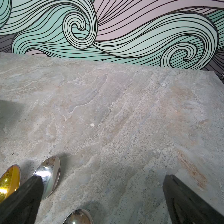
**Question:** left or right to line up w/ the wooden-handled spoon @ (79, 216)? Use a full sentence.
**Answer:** To reach the wooden-handled spoon @ (79, 216), the hand has to go left.

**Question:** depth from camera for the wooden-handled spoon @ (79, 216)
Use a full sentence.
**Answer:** Along the camera's viewing axis, the wooden-handled spoon @ (79, 216) is 142 mm out.

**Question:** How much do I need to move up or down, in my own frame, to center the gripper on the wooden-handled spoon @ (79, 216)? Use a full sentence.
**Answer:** The gripper's vertical error to the wooden-handled spoon @ (79, 216), expressed in its own frame, is 75 mm down.

